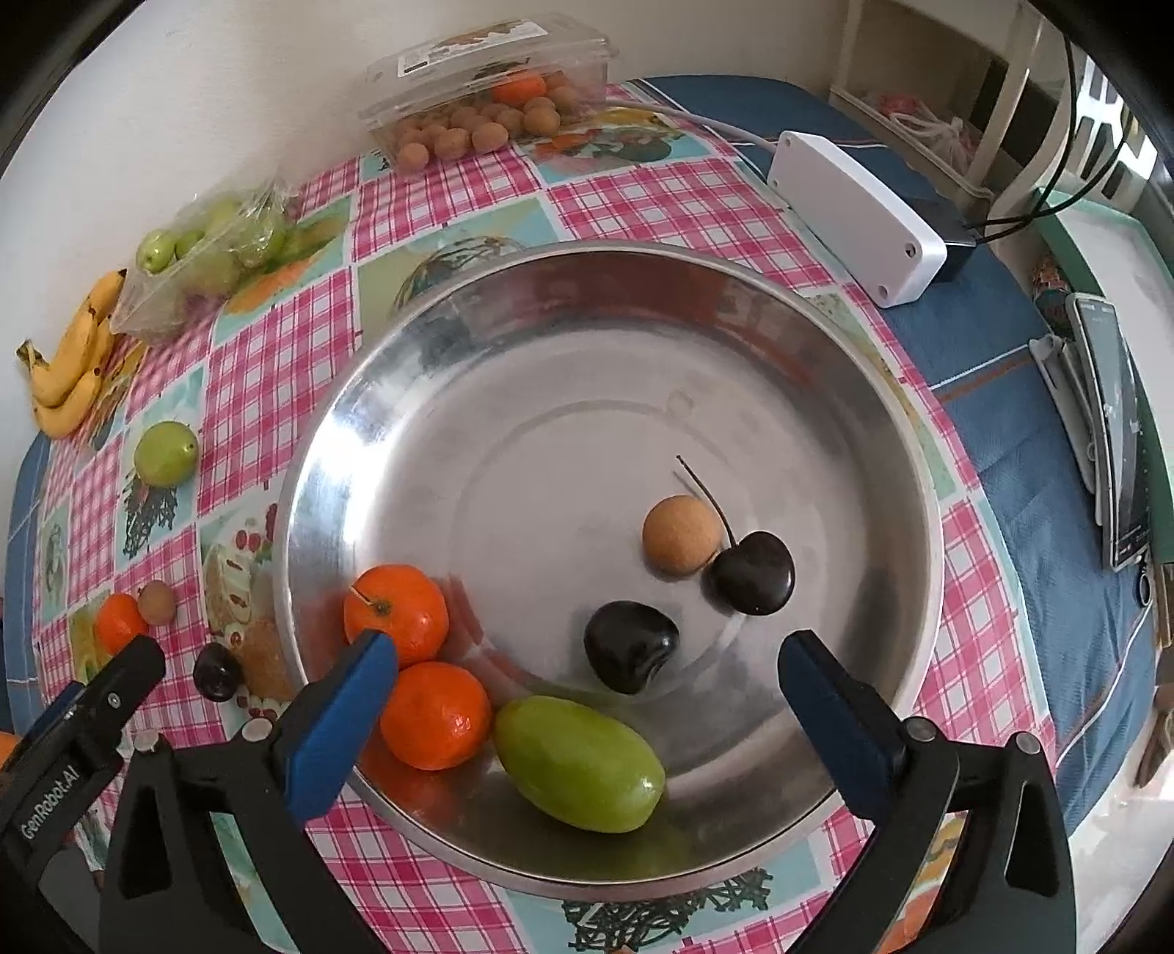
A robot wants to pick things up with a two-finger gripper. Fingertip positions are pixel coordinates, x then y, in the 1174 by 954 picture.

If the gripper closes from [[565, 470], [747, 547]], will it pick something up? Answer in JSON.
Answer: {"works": false, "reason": "finger_hits_object"}

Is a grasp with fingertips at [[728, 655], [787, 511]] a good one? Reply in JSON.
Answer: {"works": true}

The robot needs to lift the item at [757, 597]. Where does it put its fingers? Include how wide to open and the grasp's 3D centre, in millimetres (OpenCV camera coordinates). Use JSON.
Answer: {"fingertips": [[612, 487], [815, 625]], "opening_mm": 89, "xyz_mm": [46, 18, 151]}

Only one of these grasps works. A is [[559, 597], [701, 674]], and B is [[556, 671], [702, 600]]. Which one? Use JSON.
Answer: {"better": "A", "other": "blocked"}

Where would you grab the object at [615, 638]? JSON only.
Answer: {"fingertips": [[542, 608], [713, 677]]}

